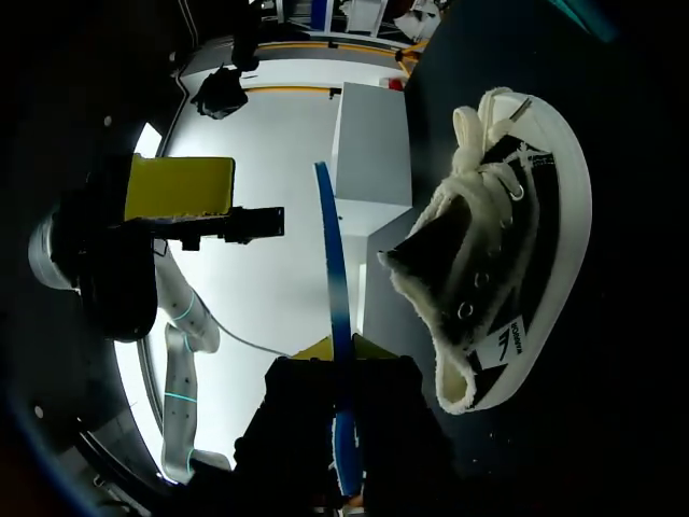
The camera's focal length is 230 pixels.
nearer of the surface at x=278, y=231 and the shoe at x=506, y=270 - the shoe at x=506, y=270
the surface at x=251, y=347 range from camera - 1499 mm
distance the surface at x=278, y=231 to the surface at x=313, y=224 - 1480 mm
nearer the camera, the insole at x=332, y=270 or the surface at x=403, y=124 - the insole at x=332, y=270
